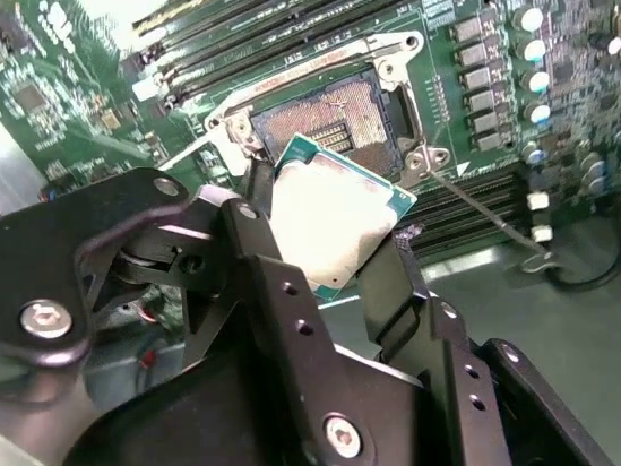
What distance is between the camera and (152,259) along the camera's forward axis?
10.1cm

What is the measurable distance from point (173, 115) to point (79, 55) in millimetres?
46

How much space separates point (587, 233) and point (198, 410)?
0.776 feet

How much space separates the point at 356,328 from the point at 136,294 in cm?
16.3

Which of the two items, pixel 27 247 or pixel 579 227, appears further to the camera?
pixel 579 227

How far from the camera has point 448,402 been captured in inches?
3.26

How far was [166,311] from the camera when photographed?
0.278m

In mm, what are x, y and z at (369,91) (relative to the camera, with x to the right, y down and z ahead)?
(26, -62, 200)

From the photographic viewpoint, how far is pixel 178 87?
0.196m

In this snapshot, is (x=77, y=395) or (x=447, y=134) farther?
(x=447, y=134)

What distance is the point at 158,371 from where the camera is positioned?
0.893 feet

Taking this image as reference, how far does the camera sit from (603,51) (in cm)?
19.3

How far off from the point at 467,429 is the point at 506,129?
0.562ft

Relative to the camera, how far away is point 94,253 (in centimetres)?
7.8

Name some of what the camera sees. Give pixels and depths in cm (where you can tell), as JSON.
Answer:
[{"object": "thin wire lever", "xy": [483, 208]}, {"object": "cpu", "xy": [336, 219], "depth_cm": 14.7}]

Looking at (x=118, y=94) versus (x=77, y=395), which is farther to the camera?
(x=118, y=94)

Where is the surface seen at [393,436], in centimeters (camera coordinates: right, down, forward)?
(1.4, 3.4, 7.5)

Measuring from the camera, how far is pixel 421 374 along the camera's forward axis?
0.327ft
